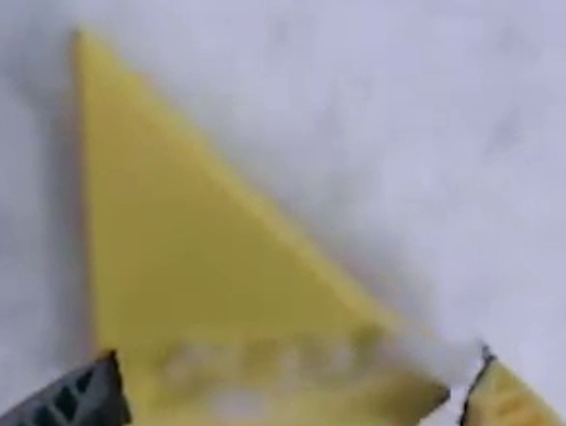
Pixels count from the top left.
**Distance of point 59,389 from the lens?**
The camera is 0.110 meters from point 59,389.

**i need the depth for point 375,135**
Depth: 0.120 meters.

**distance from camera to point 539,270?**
Around 0.129 meters.

